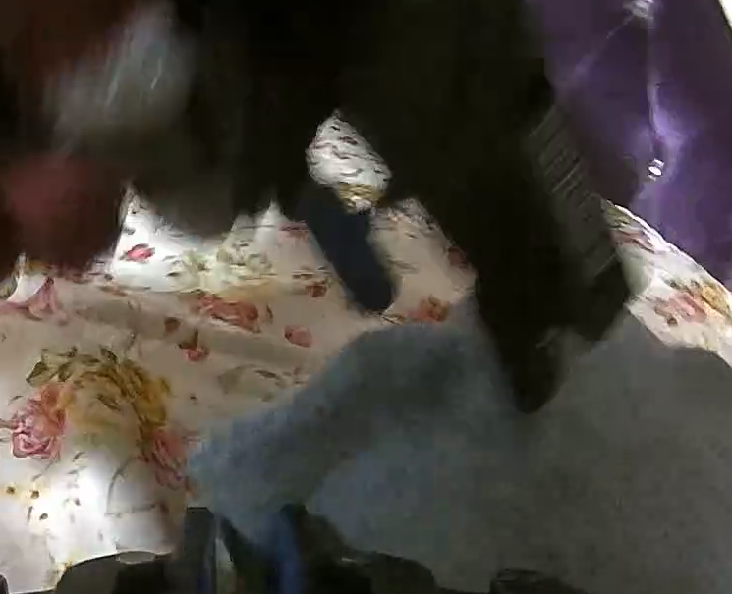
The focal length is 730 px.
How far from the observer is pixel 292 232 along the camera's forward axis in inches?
12.12

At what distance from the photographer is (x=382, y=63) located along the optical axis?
10.8 centimetres

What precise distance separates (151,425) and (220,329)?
5.4cm

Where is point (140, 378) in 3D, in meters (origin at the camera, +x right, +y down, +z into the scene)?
(-0.065, 0.024, 0.206)

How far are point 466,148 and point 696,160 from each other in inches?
17.55

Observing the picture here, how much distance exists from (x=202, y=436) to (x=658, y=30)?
470 millimetres

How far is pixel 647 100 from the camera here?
1.658 ft

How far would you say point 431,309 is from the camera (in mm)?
294

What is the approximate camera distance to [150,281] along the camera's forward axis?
24.8 centimetres

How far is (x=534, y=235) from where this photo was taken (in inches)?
4.67

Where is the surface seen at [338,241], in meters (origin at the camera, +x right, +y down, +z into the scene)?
(-0.007, -0.015, 0.199)

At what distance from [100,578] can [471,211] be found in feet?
0.262

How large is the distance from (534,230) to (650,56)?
460mm

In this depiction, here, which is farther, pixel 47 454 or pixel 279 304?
pixel 279 304

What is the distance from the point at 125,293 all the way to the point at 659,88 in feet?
1.402

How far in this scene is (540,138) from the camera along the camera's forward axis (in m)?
0.109

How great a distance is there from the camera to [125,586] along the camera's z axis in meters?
0.082

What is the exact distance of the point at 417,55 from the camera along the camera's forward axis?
0.106 meters

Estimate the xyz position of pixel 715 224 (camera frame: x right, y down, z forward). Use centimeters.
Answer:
(25.2, -5.5, 48.2)
